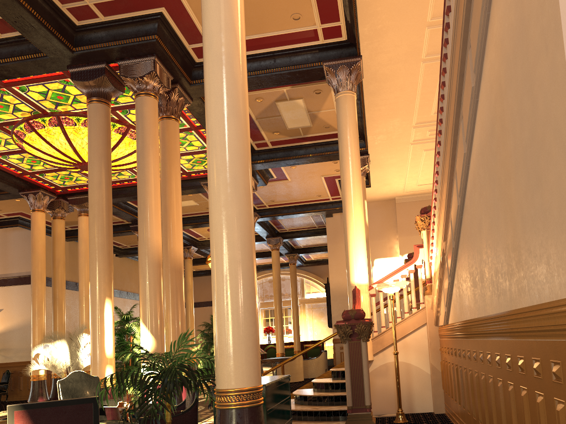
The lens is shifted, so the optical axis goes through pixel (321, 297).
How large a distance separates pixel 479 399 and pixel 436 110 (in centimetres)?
837

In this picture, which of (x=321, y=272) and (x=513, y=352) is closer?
(x=513, y=352)

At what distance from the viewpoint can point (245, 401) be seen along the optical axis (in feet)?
11.6

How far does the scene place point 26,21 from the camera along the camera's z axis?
260 inches

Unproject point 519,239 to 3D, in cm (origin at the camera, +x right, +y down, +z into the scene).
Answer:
(123, -36, 298)

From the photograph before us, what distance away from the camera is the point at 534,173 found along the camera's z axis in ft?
8.62

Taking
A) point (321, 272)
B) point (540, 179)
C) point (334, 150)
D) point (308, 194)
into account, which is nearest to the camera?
point (540, 179)

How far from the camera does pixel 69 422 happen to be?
12.5ft

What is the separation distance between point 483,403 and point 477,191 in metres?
1.91

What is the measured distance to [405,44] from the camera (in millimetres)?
8428

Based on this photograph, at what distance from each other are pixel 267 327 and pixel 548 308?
24411 millimetres

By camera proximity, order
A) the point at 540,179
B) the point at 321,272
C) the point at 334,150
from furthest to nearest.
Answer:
the point at 321,272 > the point at 334,150 > the point at 540,179

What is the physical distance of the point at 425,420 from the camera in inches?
272

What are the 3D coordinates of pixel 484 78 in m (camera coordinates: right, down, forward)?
(1.19, -1.63, 3.57)

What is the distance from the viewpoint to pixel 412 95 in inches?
403

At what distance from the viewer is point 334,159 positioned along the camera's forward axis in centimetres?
1240

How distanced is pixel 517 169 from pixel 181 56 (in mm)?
6955

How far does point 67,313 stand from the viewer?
18.6 metres

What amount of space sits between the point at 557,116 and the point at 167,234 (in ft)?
23.3

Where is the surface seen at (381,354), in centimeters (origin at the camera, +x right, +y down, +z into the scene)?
(100, 92, 777)

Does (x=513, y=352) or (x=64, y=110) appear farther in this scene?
(x=64, y=110)

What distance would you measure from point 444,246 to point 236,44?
341cm

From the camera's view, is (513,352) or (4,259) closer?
(513,352)
